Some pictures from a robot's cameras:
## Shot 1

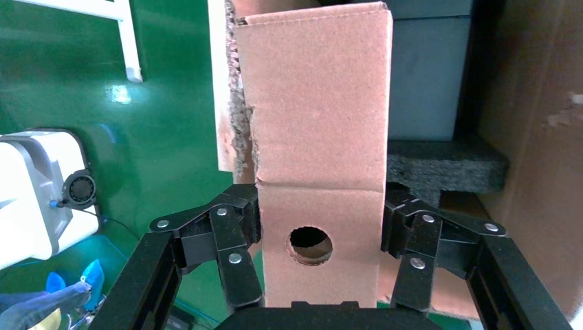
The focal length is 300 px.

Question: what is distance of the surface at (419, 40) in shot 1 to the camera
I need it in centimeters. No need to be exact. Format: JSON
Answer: {"answer_cm": 42}

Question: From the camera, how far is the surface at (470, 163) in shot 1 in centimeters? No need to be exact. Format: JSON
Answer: {"answer_cm": 38}

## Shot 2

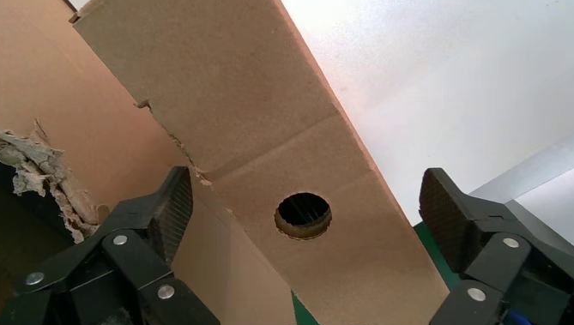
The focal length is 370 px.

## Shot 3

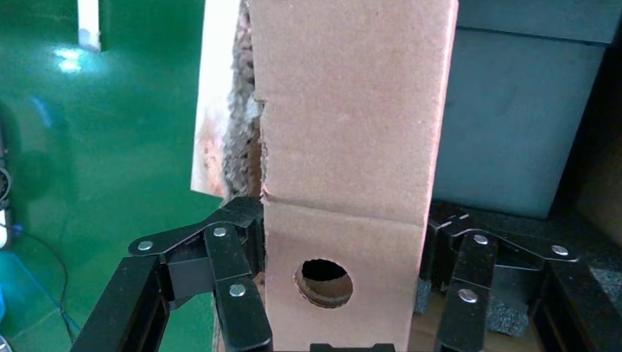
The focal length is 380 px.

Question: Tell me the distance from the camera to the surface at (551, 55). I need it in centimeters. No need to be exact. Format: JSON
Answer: {"answer_cm": 34}

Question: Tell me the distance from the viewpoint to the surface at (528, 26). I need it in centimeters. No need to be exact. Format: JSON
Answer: {"answer_cm": 33}

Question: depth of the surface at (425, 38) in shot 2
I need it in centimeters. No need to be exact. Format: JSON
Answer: {"answer_cm": 37}

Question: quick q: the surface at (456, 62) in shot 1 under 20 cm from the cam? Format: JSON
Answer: {"answer": false}

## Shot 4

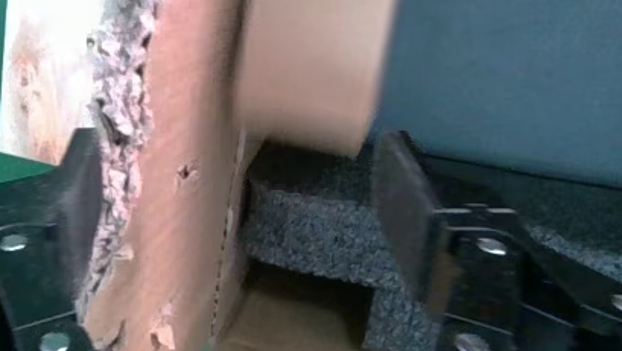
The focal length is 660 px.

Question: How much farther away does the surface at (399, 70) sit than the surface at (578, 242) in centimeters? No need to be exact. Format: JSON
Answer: {"answer_cm": 7}

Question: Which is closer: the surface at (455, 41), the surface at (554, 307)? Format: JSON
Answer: {"answer": "surface at (554, 307)"}

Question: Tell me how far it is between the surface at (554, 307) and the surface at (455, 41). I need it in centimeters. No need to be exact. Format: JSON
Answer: {"answer_cm": 29}

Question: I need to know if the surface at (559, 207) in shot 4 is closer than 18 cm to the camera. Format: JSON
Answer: {"answer": false}

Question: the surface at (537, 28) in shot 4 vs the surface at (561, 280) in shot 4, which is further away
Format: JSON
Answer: {"answer": "surface at (537, 28) in shot 4"}

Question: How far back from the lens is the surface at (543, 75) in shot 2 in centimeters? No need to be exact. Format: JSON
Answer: {"answer_cm": 41}

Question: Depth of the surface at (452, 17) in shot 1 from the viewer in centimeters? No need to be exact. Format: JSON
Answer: {"answer_cm": 40}

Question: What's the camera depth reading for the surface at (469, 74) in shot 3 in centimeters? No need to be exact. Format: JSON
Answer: {"answer_cm": 37}

